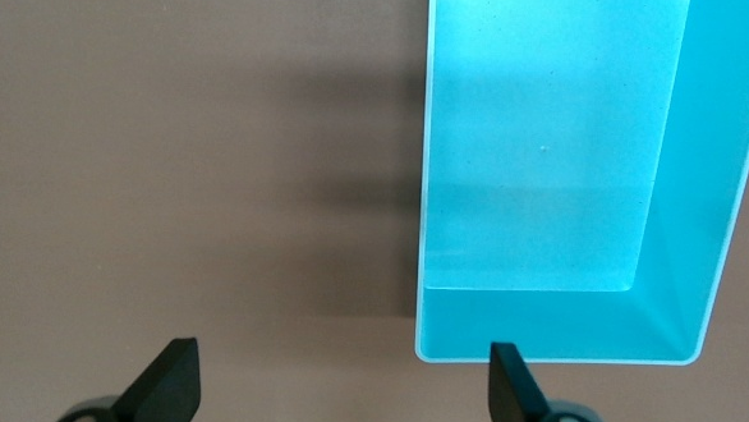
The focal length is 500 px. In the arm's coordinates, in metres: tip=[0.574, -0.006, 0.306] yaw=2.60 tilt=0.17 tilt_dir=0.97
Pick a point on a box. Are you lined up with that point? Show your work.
Box: at (726, 147)
Going straight down, the gripper lands at: (370, 144)
Error right in the picture: about 0.277 m
Error up in the picture: about 0.014 m
Picture right, in the arm's axes = (cos(yaw), sin(yaw)) = (cos(2.60), sin(2.60)) = (-0.857, 0.516)
Picture up, in the arm's axes = (-sin(yaw), cos(yaw)) = (-0.516, -0.857)
Move = error right * picture right + error up * picture up = 0.277 * (-0.857, 0.516) + 0.014 * (-0.516, -0.857) = (-0.245, 0.131) m
Target = tip + move = (0.574, -0.006) + (-0.245, 0.131) = (0.329, 0.125) m
Length of the move = sqrt((-0.245)^2 + 0.131^2) = 0.278 m
Lined up (within 0.02 m)? 0.278 >= 0.02, so no
